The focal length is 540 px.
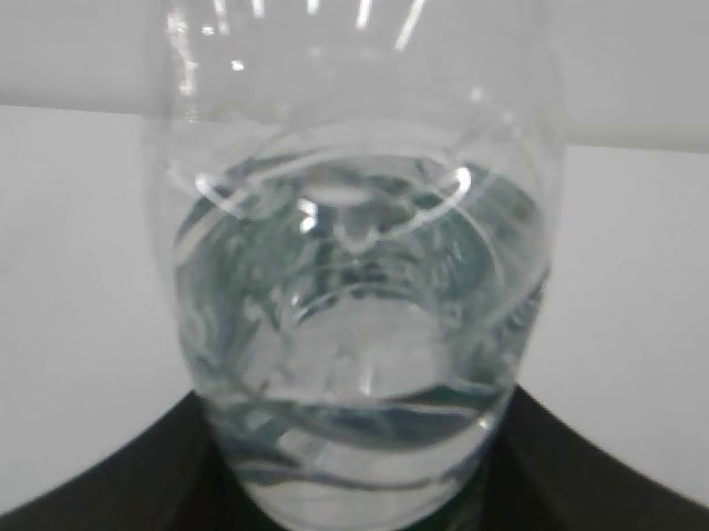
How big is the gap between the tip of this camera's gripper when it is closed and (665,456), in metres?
0.138

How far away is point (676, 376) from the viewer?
0.218 metres

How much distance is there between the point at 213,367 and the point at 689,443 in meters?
0.181

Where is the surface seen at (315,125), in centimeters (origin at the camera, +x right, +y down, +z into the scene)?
(-3.1, -8.7, 39.6)

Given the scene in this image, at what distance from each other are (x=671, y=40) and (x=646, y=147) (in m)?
0.075

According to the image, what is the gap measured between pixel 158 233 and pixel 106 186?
0.295ft

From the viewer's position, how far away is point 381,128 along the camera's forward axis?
391 mm

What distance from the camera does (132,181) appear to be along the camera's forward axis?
0.381 m

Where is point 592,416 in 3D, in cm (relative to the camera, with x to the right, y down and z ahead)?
(8.8, 6.4, 20.6)

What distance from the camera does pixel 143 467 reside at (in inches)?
2.83

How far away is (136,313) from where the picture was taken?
270mm

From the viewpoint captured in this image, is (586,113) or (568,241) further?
(586,113)

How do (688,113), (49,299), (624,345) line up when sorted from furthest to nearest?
1. (688,113)
2. (49,299)
3. (624,345)

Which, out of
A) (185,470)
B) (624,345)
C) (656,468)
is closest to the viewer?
(185,470)

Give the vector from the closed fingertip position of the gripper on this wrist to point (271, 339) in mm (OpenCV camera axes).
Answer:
(-33, 13, 100)

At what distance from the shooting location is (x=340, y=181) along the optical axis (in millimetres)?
335

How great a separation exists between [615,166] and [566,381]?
194 millimetres

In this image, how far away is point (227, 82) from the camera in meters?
0.414

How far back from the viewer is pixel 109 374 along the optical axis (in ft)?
0.781

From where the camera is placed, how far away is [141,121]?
0.464 m

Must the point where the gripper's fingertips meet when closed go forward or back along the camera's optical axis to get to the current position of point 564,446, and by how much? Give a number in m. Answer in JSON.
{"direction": "back", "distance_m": 0.045}

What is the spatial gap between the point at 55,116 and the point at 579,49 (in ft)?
1.409

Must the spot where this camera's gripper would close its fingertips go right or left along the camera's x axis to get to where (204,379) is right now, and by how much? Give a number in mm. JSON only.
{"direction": "left", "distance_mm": 62}

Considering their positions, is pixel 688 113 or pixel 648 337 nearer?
pixel 648 337

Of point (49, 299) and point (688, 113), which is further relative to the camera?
point (688, 113)

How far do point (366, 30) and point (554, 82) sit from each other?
0.130 metres

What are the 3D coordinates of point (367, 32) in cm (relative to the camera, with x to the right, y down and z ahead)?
(0.7, -14.4, 36.8)
